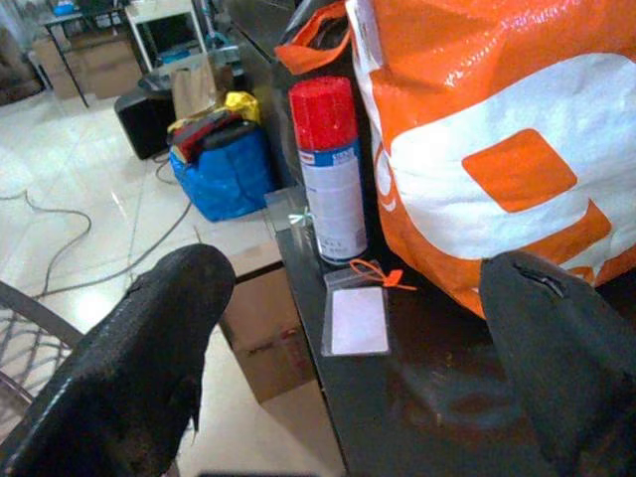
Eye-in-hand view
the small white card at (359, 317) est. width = 5 cm
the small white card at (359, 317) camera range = 39 cm
